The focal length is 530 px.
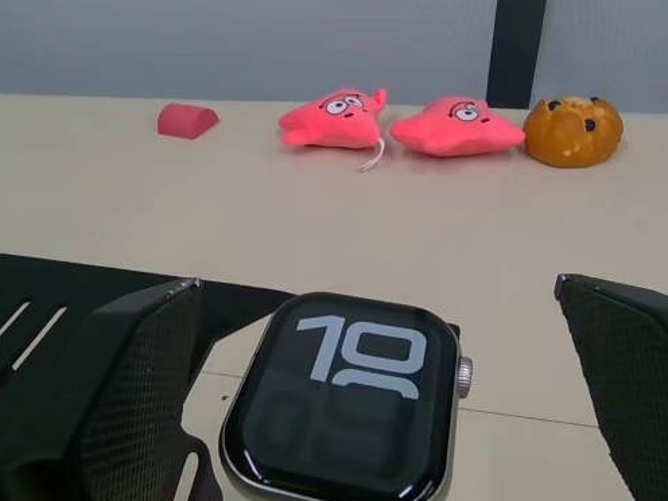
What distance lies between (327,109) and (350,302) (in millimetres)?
433

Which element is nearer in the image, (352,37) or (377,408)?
(377,408)

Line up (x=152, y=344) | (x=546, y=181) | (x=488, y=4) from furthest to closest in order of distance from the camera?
1. (x=488, y=4)
2. (x=546, y=181)
3. (x=152, y=344)

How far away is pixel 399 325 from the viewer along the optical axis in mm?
111

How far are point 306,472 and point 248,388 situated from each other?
20mm

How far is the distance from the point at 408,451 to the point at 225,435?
3.2cm

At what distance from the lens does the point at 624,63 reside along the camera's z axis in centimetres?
66.9

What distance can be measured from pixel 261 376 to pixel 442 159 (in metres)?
0.44

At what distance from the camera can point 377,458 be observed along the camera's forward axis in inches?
3.51

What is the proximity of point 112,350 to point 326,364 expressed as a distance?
0.05m

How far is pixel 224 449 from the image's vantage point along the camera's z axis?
0.09 meters

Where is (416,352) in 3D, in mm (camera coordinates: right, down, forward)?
(16, 20, 106)

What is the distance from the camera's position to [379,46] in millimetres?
696

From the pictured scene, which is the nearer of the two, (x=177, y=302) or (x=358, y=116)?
(x=177, y=302)

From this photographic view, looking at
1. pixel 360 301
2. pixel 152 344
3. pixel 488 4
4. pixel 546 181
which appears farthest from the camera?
pixel 488 4

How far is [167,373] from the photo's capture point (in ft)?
0.28

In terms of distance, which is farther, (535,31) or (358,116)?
(535,31)

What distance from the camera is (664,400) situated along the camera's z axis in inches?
2.86

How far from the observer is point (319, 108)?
1.732 ft

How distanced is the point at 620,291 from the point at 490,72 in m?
0.67

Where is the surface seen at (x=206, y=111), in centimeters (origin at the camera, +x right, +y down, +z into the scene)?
(-14.2, -15.5, 58.6)

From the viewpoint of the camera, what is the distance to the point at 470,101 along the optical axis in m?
0.52

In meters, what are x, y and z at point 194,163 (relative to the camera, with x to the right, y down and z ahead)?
(-0.140, -0.087, 0.527)
